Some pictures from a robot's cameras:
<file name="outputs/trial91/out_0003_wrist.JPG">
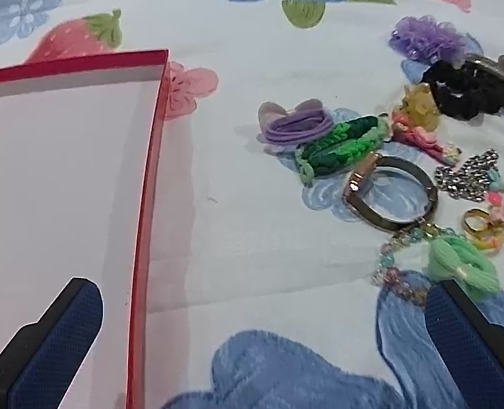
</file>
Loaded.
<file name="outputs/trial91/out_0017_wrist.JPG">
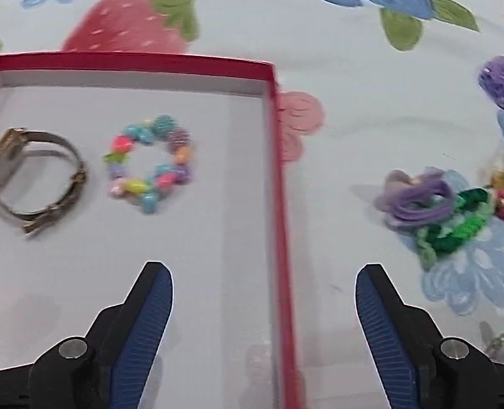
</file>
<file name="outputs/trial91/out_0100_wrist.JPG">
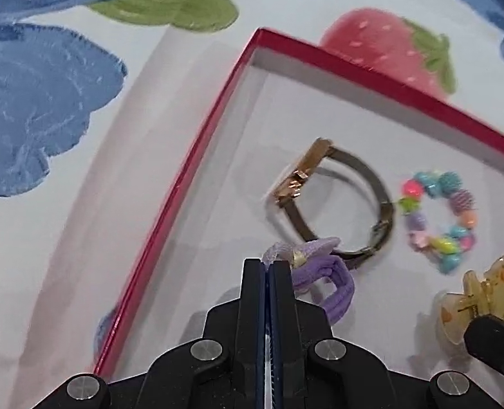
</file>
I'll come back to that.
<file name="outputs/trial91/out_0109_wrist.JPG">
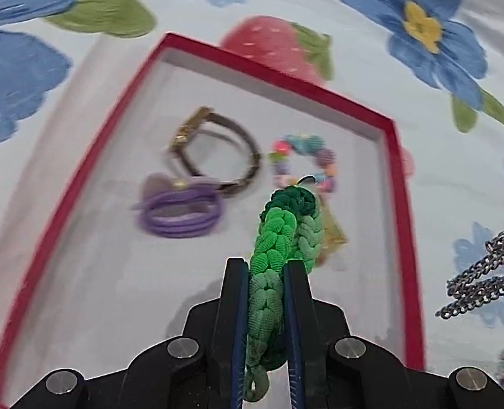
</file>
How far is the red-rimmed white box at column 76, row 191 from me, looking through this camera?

The red-rimmed white box at column 76, row 191 sits 19.6 cm from the camera.

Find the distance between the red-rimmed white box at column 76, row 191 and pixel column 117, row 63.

A string stretched from the red-rimmed white box at column 76, row 191 to pixel column 117, row 63 would measure 12.9 cm.

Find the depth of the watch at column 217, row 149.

The distance between the lens and the watch at column 217, row 149 is 27.1 cm.

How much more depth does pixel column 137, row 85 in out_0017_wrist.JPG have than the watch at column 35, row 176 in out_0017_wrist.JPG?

Subtracting the depth of the watch at column 35, row 176 in out_0017_wrist.JPG from that of pixel column 137, row 85 in out_0017_wrist.JPG gives 4.4 cm.

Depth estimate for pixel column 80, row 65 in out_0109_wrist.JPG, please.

The distance between the lens and pixel column 80, row 65 in out_0109_wrist.JPG is 25.5 cm.

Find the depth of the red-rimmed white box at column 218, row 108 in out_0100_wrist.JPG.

The red-rimmed white box at column 218, row 108 in out_0100_wrist.JPG sits 17.8 cm from the camera.

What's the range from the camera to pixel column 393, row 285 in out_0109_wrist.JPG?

Seen from the camera, pixel column 393, row 285 in out_0109_wrist.JPG lies at a depth of 25.8 cm.

